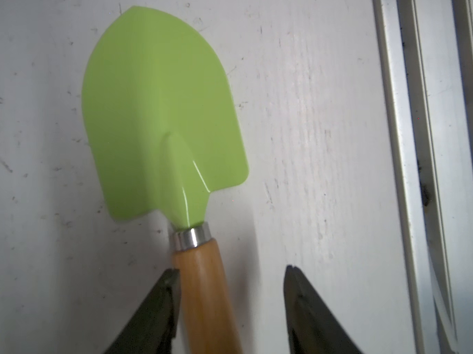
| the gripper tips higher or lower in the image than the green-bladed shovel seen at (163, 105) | Lower. |
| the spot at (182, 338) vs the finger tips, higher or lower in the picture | Lower. |
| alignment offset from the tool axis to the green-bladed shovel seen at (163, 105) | Left 3.5 centimetres, up 5.2 centimetres. |
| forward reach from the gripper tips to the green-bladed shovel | 5.2 centimetres. |
